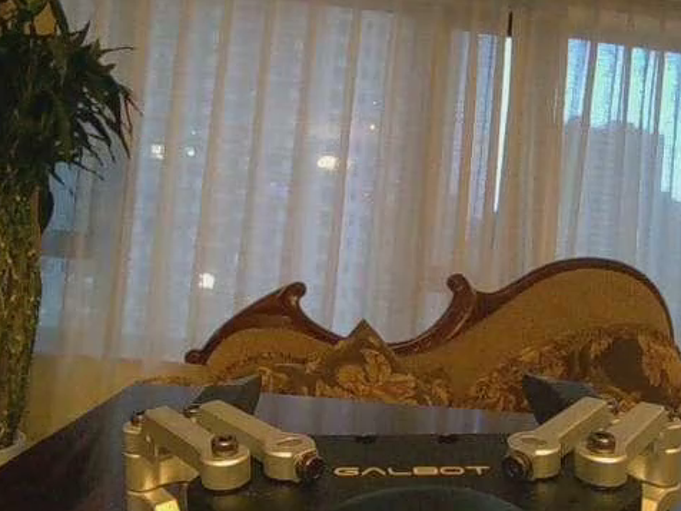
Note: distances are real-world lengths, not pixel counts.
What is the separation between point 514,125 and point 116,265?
1.878 metres

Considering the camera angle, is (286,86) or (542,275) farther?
(286,86)

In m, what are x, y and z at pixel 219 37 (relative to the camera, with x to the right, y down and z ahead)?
(-0.526, -0.953, 2.483)

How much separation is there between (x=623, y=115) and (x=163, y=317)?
2.291m

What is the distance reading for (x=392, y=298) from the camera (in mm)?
2520

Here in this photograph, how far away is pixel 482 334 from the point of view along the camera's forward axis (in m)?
1.888

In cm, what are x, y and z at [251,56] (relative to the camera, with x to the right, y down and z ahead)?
(-38.9, -87.4, 248.8)

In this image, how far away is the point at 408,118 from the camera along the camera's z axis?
252.0cm

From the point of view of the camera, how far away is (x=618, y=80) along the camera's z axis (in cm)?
258.6

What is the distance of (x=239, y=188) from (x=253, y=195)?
69 mm

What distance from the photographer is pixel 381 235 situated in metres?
2.514

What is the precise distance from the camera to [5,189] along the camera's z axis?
170.1 cm

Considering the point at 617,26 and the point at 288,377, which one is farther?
the point at 617,26

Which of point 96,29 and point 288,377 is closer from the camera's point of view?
point 288,377

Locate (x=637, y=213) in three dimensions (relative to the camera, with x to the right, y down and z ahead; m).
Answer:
(1.402, -0.196, 2.585)

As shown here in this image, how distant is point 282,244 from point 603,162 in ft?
5.039

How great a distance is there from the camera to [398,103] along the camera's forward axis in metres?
2.518

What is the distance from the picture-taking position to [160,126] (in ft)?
8.101

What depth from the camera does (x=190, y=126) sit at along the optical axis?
247.4 cm

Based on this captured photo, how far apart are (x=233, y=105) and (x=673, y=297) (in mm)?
2196

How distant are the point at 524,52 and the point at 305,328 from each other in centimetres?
167.7
